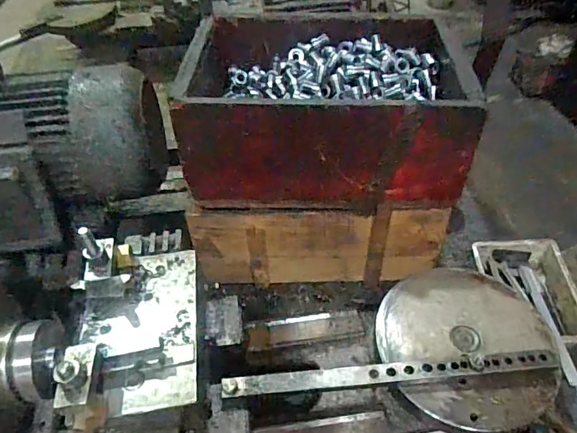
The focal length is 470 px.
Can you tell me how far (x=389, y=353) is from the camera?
49.2 centimetres

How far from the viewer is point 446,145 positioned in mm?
550

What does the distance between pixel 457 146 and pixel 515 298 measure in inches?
7.42

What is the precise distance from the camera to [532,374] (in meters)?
0.46

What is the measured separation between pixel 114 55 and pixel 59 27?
13.1cm

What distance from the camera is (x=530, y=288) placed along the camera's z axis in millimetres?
682

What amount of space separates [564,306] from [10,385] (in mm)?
693

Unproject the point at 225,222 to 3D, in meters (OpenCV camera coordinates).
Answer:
(-0.086, 0.008, 0.646)

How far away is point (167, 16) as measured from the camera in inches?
44.56

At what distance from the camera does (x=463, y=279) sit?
556 mm

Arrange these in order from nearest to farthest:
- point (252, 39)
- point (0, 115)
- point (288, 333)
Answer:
1. point (288, 333)
2. point (0, 115)
3. point (252, 39)

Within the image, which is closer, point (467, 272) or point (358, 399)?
point (358, 399)

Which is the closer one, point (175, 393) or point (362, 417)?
point (175, 393)

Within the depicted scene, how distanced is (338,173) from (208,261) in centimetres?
24.5

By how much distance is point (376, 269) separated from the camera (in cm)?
70.6

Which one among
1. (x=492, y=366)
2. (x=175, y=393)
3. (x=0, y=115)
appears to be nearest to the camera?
(x=175, y=393)

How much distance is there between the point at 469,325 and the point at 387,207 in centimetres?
17.5

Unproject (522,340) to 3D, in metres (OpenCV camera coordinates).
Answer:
(0.254, 0.134, 0.503)

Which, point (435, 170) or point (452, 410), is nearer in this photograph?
point (452, 410)

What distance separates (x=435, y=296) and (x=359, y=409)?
0.15m

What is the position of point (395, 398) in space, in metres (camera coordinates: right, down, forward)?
(0.112, 0.191, 0.488)

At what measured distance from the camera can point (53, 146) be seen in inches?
24.24

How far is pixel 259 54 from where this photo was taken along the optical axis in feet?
2.30
